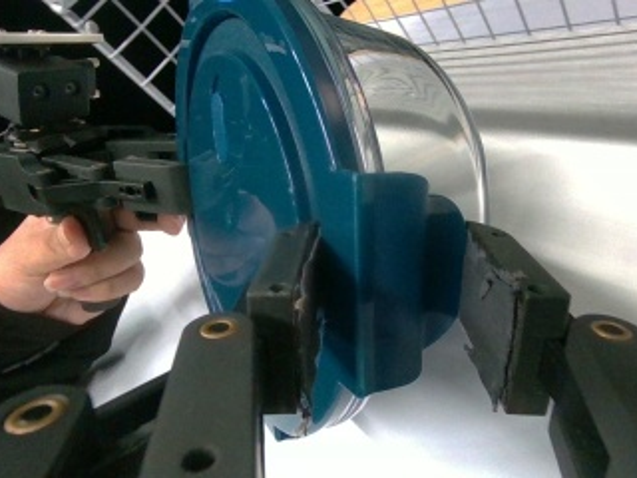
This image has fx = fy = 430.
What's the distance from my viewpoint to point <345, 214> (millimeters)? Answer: 86 mm.
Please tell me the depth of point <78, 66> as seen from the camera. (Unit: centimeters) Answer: 25.0 cm.
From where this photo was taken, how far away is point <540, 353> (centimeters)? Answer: 7.1 cm.
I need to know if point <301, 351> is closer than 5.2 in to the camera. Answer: Yes.
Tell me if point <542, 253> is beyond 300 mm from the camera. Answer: No.
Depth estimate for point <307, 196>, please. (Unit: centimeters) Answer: 10.0 cm.
